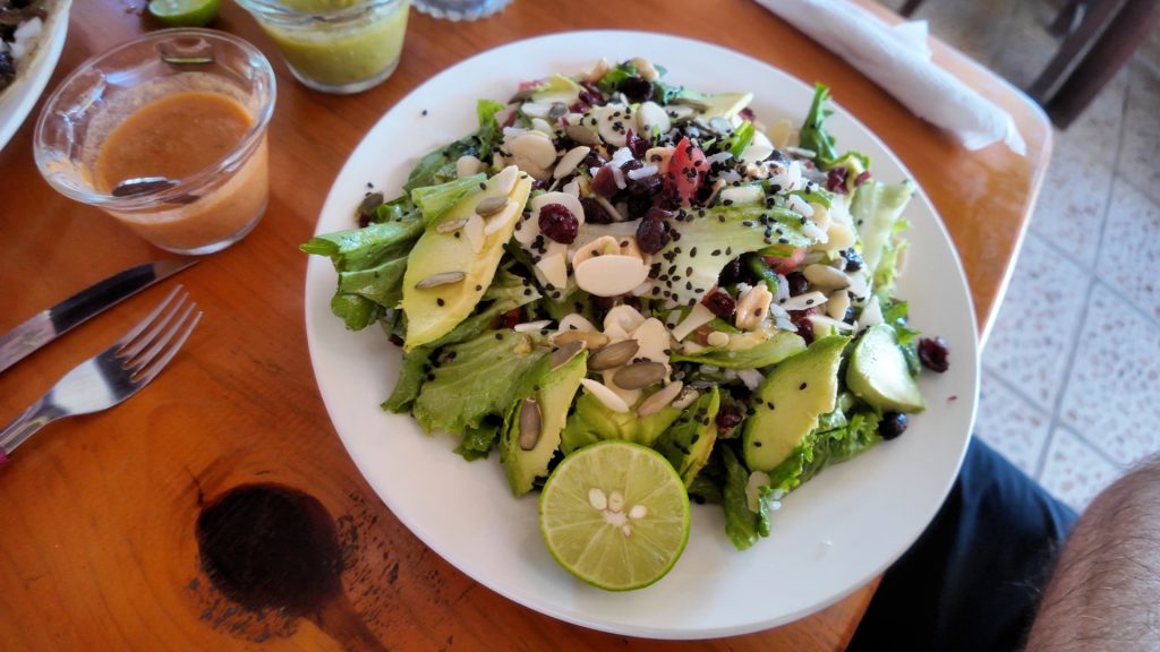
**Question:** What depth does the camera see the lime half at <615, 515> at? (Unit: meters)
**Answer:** 0.282 meters.

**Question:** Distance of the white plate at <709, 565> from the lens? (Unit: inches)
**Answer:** I'd say 11.5 inches.

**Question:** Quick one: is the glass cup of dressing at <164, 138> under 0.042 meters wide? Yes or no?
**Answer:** No.

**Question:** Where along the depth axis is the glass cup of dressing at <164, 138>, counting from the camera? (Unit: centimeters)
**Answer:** 36.2 centimeters, roughly.

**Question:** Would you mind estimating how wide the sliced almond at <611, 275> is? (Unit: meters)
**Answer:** I'd put it at 0.014 meters.

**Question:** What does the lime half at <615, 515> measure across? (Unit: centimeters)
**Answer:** Approximately 4.9 centimeters.

